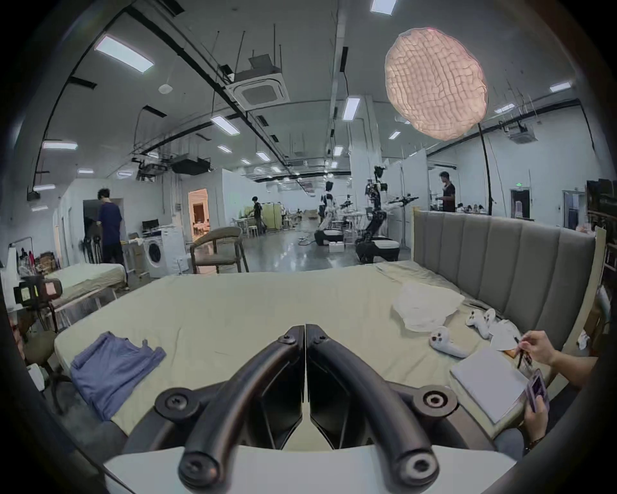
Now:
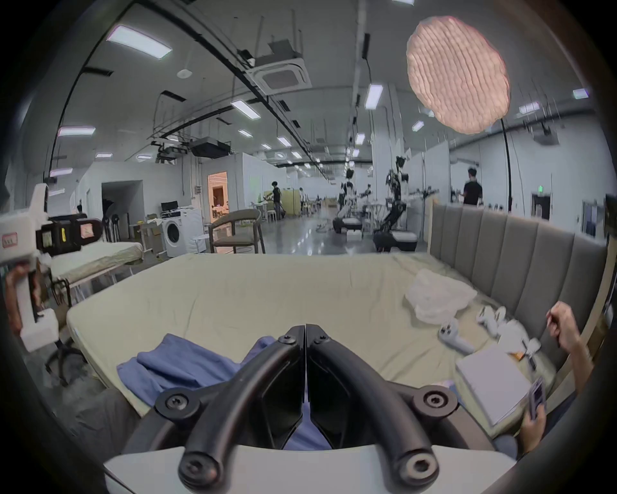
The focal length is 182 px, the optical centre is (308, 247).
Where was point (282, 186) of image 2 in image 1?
[262, 200]
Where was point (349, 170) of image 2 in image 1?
[328, 182]
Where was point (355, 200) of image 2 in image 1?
[335, 211]
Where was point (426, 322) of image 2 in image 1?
[416, 331]
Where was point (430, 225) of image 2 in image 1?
[412, 232]
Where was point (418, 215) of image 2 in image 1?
[399, 222]
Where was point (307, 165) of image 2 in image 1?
[286, 179]
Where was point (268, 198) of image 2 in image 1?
[249, 215]
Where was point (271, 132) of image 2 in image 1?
[250, 148]
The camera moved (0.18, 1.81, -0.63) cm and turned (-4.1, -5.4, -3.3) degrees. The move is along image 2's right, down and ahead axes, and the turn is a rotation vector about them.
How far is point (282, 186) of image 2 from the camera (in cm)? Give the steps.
In image 1: (262, 200)
Lens distortion: small
Corrected for the turn = (262, 200) rotated by (4.1, 5.4, 3.3) degrees = (282, 185)
Disparity in y = 185 - 186 = -1 px, too small to triangulate
Depth by eye: about 808.1 cm
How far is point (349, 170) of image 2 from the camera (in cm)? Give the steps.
In image 1: (328, 182)
Lens distortion: small
Corrected for the turn = (328, 182) rotated by (4.1, 5.4, 3.3) degrees = (351, 168)
Disparity in x = 351 - 349 = 2 px, too small to triangulate
Depth by eye: about 414.4 cm
